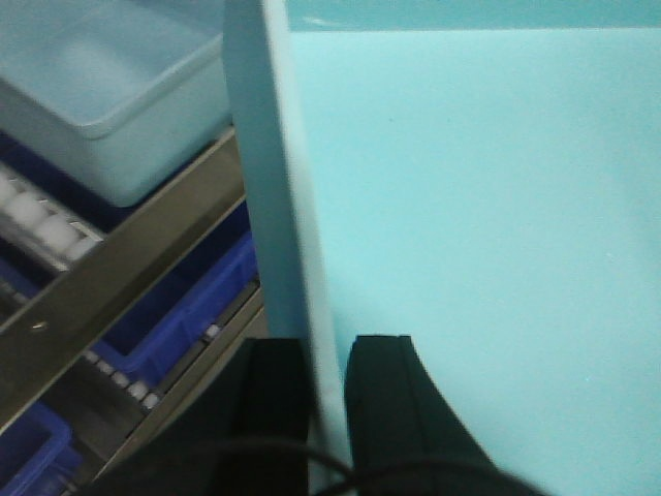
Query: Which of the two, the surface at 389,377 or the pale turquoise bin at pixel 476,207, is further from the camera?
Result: The pale turquoise bin at pixel 476,207, it's more distant.
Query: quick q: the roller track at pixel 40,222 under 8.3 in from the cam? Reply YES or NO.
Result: NO
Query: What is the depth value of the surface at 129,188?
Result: Approximately 15.8 in.
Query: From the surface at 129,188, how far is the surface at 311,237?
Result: I'd say 13.1 in.
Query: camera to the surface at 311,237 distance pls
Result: I'd estimate 4.2 in.
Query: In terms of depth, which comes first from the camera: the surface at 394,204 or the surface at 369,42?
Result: Should be the surface at 394,204.
